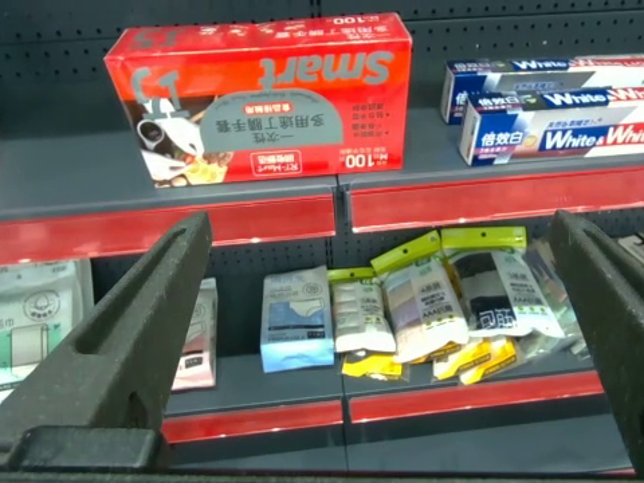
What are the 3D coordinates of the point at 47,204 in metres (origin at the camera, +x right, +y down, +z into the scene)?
(-0.256, -0.035, 0.419)

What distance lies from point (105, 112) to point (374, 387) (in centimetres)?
58.5

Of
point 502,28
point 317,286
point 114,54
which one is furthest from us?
point 317,286

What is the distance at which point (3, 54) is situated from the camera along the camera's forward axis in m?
0.592

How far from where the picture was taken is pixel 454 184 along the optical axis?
427 mm

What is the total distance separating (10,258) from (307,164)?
0.956 ft

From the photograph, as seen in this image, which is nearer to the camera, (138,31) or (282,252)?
(138,31)

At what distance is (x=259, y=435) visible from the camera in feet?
2.504

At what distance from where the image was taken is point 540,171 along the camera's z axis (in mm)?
425

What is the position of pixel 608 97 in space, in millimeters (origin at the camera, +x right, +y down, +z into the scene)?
(285, -144, 415)

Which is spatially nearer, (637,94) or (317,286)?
(637,94)

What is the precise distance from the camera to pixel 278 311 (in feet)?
2.583

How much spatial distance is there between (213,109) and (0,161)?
0.269 metres

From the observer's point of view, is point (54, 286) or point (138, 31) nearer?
point (138, 31)

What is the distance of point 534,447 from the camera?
0.842 metres

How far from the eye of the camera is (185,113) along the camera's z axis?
37.2 cm

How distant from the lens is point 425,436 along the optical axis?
2.830 ft

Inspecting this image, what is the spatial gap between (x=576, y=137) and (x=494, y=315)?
40.8 cm

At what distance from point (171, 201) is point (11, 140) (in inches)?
9.48

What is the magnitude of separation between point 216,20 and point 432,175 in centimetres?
38.1

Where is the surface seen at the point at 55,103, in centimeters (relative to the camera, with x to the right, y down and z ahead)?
(-33.6, -17.4, 56.5)

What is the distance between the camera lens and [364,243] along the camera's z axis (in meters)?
0.854

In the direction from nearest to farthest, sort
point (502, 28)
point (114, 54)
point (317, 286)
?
point (114, 54) < point (502, 28) < point (317, 286)
